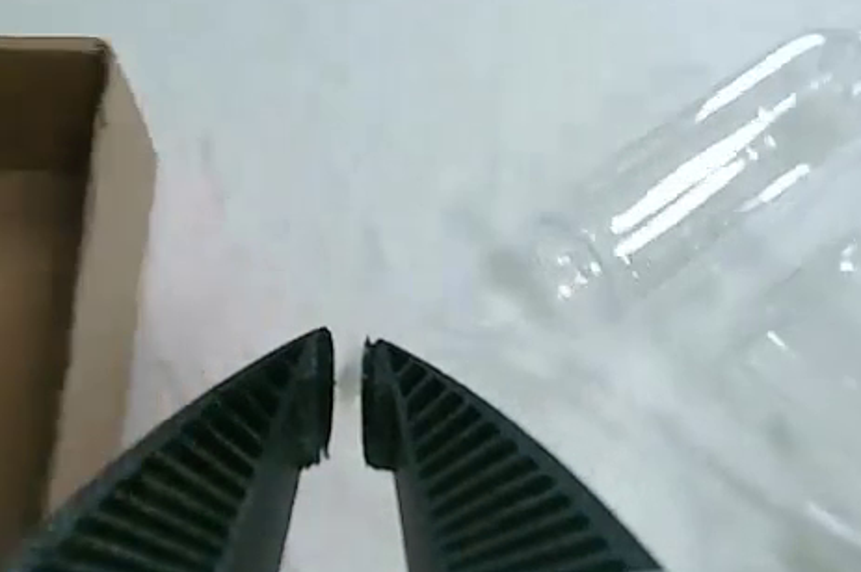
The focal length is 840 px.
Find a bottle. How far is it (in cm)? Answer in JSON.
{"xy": [815, 103], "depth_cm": 24.7}
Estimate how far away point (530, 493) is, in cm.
9.7
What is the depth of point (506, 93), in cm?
24.7
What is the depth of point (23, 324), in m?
0.215
